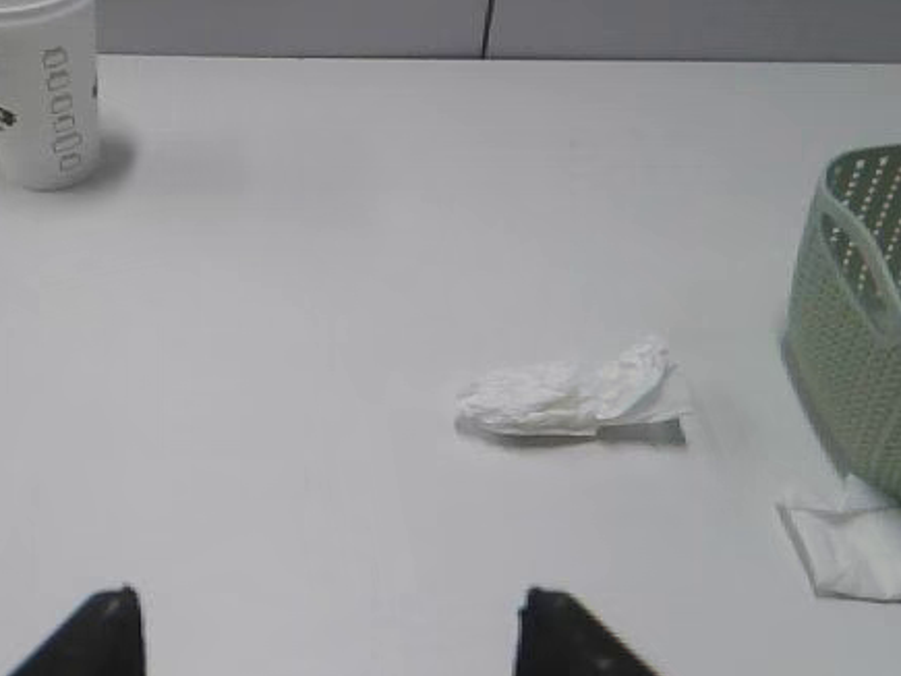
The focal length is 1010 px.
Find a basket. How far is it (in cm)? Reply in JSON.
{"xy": [877, 312], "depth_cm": 40.6}
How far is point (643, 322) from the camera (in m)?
0.519
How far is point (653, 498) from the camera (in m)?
0.440
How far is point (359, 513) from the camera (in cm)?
43.3
